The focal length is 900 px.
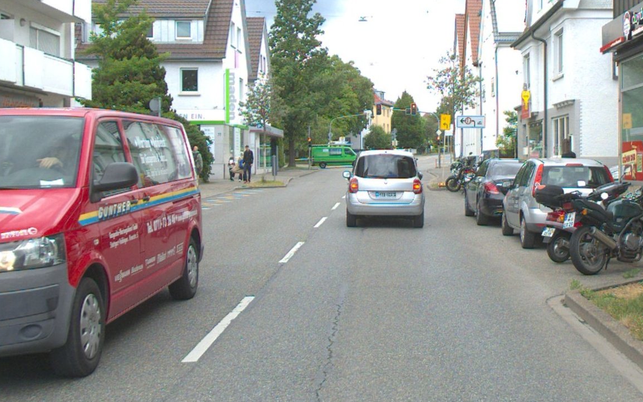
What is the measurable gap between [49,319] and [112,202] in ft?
3.67

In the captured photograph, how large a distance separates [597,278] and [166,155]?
541cm

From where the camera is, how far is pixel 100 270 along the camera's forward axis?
6.72 m

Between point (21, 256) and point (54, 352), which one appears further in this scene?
point (54, 352)

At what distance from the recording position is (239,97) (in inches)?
2079

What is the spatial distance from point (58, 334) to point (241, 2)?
53.7 metres

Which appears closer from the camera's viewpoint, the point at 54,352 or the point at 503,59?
the point at 54,352

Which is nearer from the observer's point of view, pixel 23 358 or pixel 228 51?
pixel 23 358

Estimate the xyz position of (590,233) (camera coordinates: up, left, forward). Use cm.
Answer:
(-40, -345, 1128)

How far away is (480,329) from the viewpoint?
7990mm

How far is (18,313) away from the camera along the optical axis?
634cm

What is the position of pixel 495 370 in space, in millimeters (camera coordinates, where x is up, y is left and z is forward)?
(-1164, -1253, 6459)

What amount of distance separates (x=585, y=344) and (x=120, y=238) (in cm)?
382

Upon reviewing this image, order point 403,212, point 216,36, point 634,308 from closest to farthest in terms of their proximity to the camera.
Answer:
point 634,308 → point 403,212 → point 216,36

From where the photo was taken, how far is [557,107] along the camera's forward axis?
32.8m

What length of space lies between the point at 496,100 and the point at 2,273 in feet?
153

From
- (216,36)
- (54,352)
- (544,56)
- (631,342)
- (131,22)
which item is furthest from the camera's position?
(216,36)

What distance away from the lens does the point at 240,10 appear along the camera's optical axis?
191ft

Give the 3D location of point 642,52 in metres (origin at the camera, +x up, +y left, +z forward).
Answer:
(3.58, -8.14, 22.04)

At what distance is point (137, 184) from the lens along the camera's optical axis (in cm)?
741

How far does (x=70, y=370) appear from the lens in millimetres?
6854

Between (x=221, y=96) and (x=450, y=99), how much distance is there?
1745 cm

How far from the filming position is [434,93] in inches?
1592
